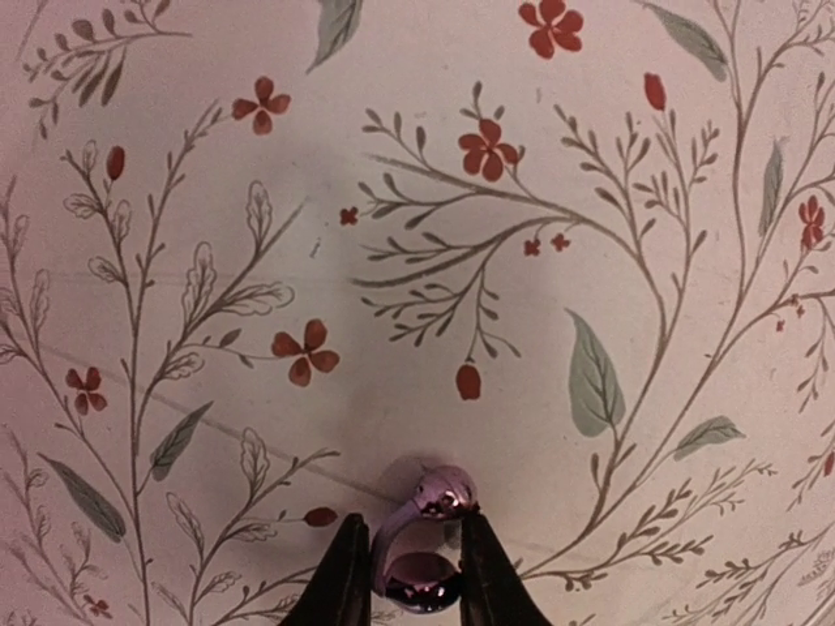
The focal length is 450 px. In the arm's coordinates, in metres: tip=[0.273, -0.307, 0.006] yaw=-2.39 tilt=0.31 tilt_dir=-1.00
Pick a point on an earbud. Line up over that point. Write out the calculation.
Earbud: at (422, 581)
Spot straight below the gripper: (415, 531)
Offset right in the picture ≈ 0.001 m
Offset up in the picture ≈ -0.009 m
Picture right, in the arm's axes = (cos(yaw), sin(yaw)) = (cos(-2.39), sin(-2.39)) = (-0.731, -0.683)
Picture up, in the arm's axes = (-sin(yaw), cos(yaw)) = (0.683, -0.731)
Move = offset right * picture right + offset up * picture up = 0.001 * (-0.731, -0.683) + (-0.009) * (0.683, -0.731) = (-0.007, 0.006) m
New position = tip + move = (0.273, -0.307) + (-0.007, 0.006) = (0.266, -0.301) m
Distance to move = sqrt((-0.007)^2 + 0.006^2) = 0.009 m
Already lined up (within 0.02 m)? 0.009 < 0.02, so yes
